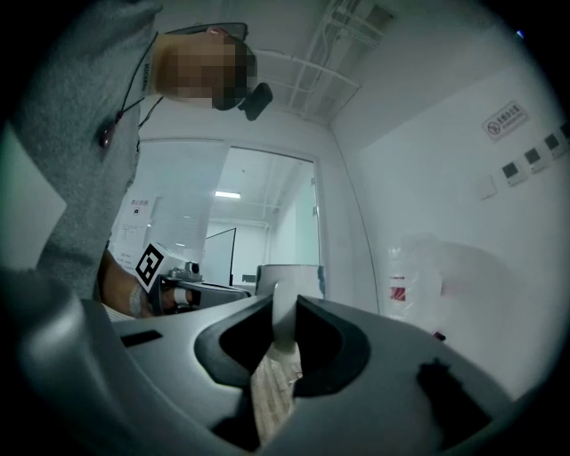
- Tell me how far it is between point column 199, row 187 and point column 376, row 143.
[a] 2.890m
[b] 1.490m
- b
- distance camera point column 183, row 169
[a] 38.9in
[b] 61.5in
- a
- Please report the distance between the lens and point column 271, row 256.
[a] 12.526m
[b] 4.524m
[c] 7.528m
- b
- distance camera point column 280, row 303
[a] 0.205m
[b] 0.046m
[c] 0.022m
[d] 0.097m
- d
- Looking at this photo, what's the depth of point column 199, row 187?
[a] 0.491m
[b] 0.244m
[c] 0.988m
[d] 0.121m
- c
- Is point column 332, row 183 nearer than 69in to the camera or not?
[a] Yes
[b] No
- a
